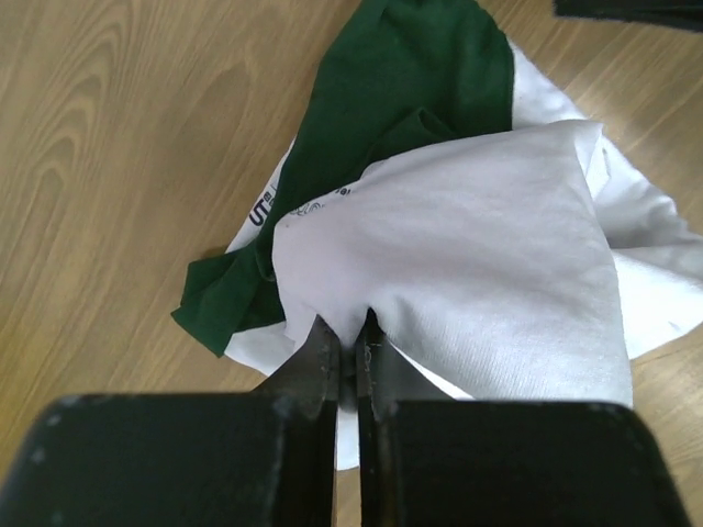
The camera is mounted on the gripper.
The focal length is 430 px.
If I'm looking through this camera, how far away is the dark green sleeve located at column 405, row 76? -> 8.5 inches.
Please determine whether point column 248, row 343 is closer to the camera than point column 598, row 168. Yes or no? -> No.
Can you tell how far point column 551, row 294 is from the camera? -> 5.8 inches.
how far away is point column 354, row 89 from the camera in this shot -> 8.6 inches.
Tell me if point column 656, row 89 is farther away than point column 588, row 129. Yes or no? -> Yes.
Distance, the dark green sleeve located at column 405, row 76 to point column 656, row 89? -> 5.0 inches.
